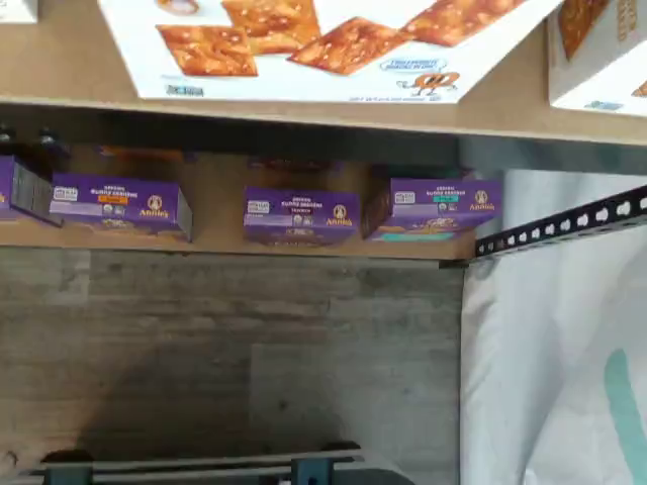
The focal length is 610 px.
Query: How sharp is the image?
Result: Slightly soft and grainy
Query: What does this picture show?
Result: It shows shelves seen from above, with white cracker boxes on the upper one and purple Annie's boxes on the lower one, above a wood-look floor.
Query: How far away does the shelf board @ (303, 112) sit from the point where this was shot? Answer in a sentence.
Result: The distance from the camera to the shelf board @ (303, 112) comes out to 27.6 centimeters.
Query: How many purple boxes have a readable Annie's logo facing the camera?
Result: Three purple boxes have a readable Annie's logo.
